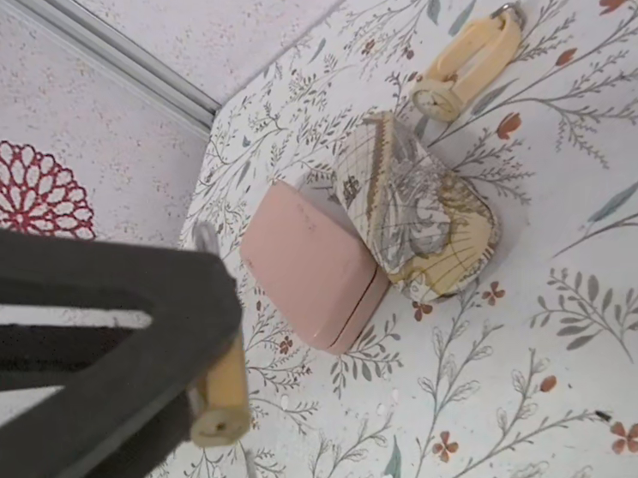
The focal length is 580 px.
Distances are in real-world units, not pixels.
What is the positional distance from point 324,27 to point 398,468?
0.433m

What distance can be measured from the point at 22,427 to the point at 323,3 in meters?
0.630

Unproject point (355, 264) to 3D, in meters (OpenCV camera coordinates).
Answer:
(0.020, 0.015, 0.342)

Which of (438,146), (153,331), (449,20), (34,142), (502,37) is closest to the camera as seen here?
(153,331)

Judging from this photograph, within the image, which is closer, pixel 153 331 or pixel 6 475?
pixel 6 475

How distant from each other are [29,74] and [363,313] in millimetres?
554

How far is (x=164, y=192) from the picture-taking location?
776 mm

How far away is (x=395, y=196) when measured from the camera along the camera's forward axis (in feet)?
1.074

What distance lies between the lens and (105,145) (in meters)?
0.736

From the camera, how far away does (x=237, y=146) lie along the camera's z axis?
65.9cm

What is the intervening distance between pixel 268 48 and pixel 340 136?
28.5 cm

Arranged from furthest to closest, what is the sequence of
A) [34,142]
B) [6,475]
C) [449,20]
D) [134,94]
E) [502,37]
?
[134,94]
[34,142]
[449,20]
[502,37]
[6,475]

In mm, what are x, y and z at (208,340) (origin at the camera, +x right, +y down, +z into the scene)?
(-19, 16, 95)

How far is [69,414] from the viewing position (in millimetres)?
79

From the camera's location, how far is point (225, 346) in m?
0.097

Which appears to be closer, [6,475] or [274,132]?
[6,475]

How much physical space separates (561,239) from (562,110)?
0.072m

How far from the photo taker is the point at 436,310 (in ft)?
1.053

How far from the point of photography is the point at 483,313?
0.969 feet

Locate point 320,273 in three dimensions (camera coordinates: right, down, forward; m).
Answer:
(0.000, 0.022, 0.365)

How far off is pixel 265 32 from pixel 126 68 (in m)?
0.194

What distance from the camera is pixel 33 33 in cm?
70.5

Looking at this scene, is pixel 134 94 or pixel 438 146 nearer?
pixel 438 146
